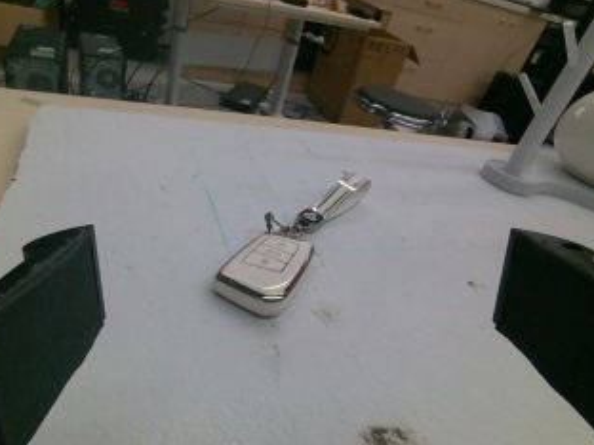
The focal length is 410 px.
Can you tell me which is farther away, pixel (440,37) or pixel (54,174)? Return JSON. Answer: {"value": "pixel (440,37)"}
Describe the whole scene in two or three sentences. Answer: A white car key fob with shiny metallic trim and a pale strap lies on a white surface, between two dark gripper fingers at the sides of the view. A white stand with pegs and part of a rounded white object are at the right. Behind the table are a stool, a cardboard box, cabinets with drawers, and dark electronic equipment with loose cables on the floor.
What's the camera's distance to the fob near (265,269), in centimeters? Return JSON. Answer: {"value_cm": 22.9}
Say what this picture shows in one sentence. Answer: A robot gripper's view of a white car key fob with a strap lying on a white tabletop covering in a cluttered room.
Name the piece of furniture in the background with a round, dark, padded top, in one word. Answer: Stool
